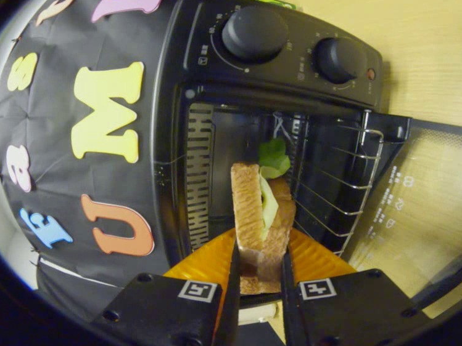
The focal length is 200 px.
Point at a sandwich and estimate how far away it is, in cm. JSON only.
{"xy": [259, 255], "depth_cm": 9.7}
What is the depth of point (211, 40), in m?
0.090
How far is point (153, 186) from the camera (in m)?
0.109
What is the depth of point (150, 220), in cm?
56.4
